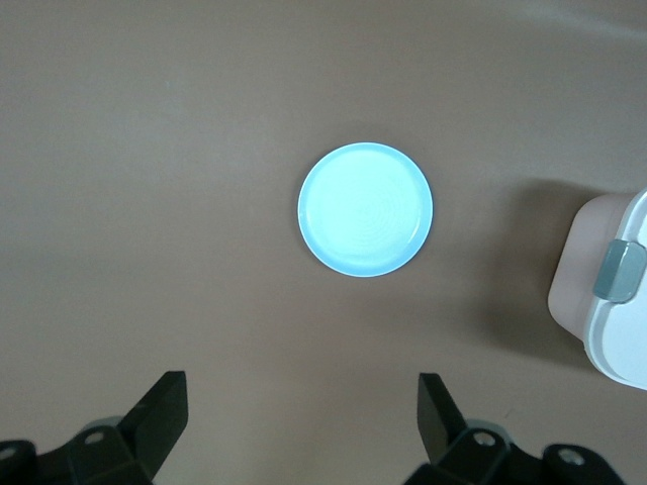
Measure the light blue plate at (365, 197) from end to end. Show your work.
Real size ~ 18.6 cm
Edges: (365, 142), (365, 276)
Apparent size = 276 - 142 = 134 px
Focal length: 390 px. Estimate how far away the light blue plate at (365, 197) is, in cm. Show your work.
Depth = focal length * real size / apparent size = 390 * 18.6 / 134 = 54.1 cm
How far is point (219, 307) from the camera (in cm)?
58.7
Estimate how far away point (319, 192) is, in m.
0.55
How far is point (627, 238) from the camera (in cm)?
40.8
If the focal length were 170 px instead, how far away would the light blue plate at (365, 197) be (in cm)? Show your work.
Depth = focal length * real size / apparent size = 170 * 18.6 / 134 = 23.6 cm
